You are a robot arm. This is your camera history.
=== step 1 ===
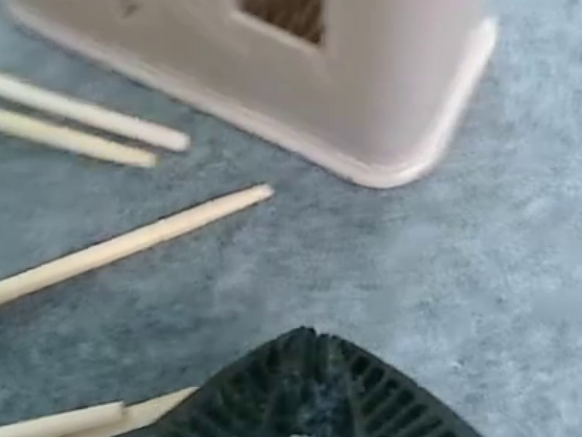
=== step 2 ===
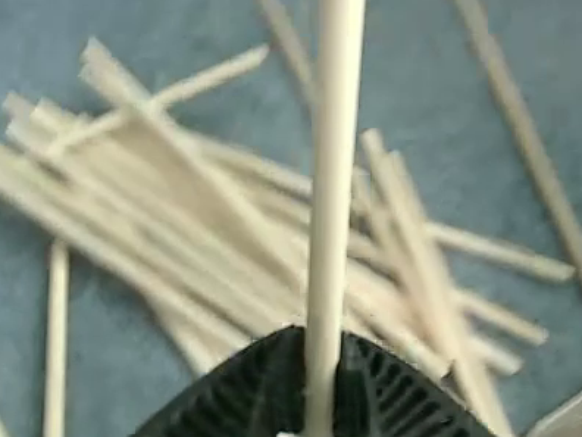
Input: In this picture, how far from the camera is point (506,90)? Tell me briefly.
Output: About 0.326m from the camera.
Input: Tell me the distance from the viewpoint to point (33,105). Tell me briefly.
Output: Around 0.299m.
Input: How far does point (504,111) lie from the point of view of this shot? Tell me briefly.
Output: 0.321m from the camera.
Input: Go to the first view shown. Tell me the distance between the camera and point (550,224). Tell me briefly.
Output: Roughly 0.178m.
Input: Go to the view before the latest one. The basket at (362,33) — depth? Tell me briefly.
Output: 0.120m.
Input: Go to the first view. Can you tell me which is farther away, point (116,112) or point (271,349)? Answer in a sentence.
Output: The more distant is point (116,112).
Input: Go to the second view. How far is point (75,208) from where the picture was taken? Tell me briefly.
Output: Approximately 0.264m.
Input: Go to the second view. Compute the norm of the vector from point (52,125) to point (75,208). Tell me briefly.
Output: Around 0.042m, point to point.
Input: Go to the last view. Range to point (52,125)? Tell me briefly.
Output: Maybe 0.284m.
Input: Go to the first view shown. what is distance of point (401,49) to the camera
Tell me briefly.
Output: 0.123m from the camera.
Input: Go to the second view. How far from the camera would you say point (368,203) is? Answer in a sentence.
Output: It's 0.286m away.
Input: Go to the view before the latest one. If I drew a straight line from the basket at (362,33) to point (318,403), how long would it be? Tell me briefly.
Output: Looks like 0.066m.
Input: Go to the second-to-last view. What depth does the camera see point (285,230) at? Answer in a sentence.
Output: The camera is 0.182m from point (285,230).
